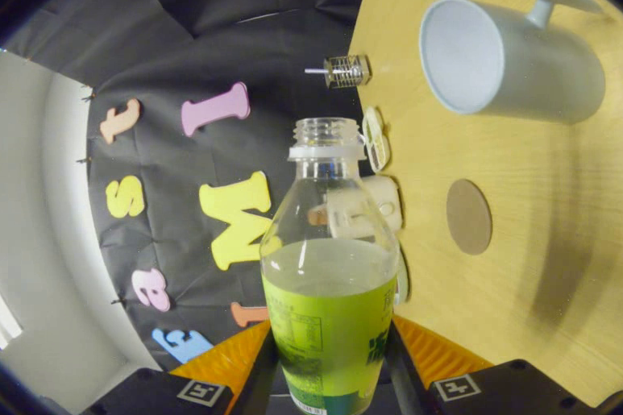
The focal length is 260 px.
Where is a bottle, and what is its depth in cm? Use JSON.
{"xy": [330, 249], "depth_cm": 9.8}
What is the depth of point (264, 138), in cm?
81.4
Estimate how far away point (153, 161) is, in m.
0.858
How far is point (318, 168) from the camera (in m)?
0.105
